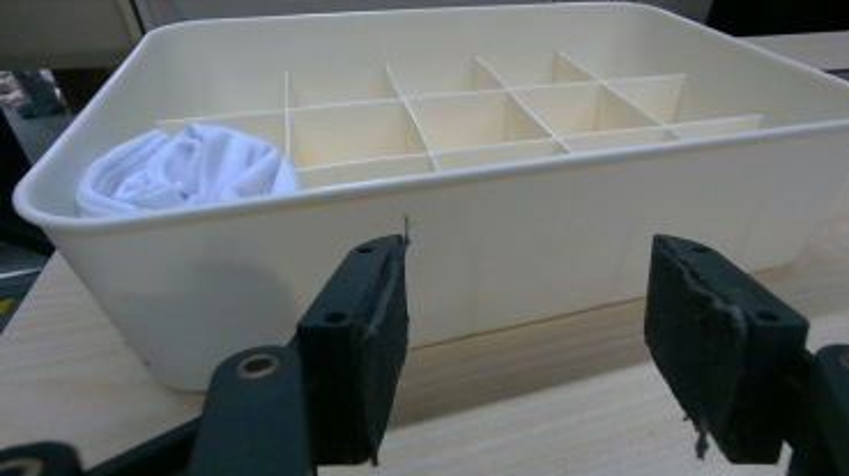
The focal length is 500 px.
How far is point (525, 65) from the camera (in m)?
0.330
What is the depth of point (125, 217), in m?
0.118
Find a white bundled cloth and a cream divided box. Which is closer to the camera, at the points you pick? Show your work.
White bundled cloth: at (212, 164), depth ≈ 16.4 cm
Cream divided box: at (608, 88), depth ≈ 27.7 cm
Depths: 16.4 < 27.7
Closer to the camera: white bundled cloth
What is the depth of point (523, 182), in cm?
14.6
